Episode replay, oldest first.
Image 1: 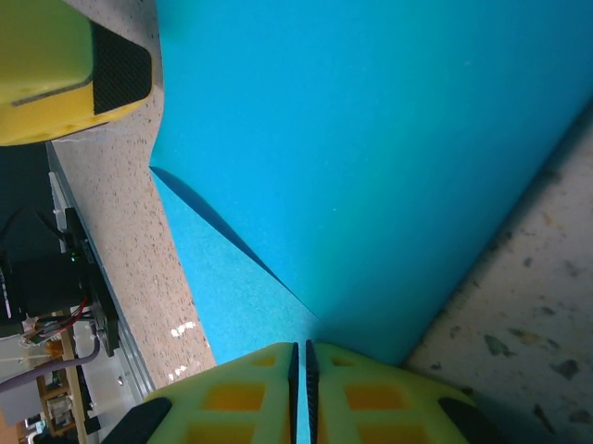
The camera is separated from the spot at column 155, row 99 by 16.6 cm.
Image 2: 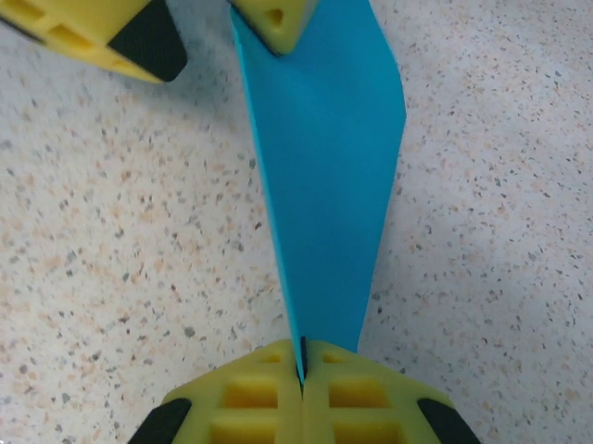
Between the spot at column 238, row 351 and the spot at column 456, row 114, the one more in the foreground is the spot at column 238, row 351.
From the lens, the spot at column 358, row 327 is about 14.0 cm away.
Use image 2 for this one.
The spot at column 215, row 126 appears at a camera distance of 16.4 cm.
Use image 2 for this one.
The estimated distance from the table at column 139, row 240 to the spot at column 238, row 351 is 5.6 cm.
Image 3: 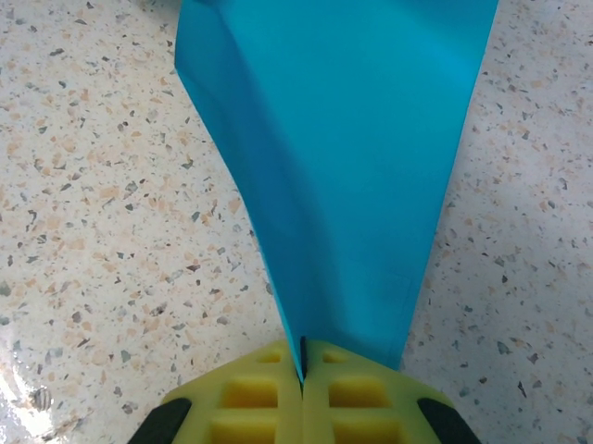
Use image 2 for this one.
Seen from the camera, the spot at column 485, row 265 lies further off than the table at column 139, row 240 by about 2.6 cm.
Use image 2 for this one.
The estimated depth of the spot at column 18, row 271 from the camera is 12.6 cm.
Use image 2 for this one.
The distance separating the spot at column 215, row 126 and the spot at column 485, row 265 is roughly 13.8 cm.
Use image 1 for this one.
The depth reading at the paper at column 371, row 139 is 6.9 cm.
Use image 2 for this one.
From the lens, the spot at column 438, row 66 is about 20.9 cm away.
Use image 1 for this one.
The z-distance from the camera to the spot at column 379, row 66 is 6.4 cm.
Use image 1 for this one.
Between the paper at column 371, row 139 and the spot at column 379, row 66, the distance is 1.3 cm.
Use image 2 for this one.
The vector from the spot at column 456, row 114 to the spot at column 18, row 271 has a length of 21.2 cm.
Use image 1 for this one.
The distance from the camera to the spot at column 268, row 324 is 11.3 cm.
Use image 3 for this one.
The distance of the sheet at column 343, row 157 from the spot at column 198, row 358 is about 7.2 cm.
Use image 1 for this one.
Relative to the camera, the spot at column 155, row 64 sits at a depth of 15.8 cm.
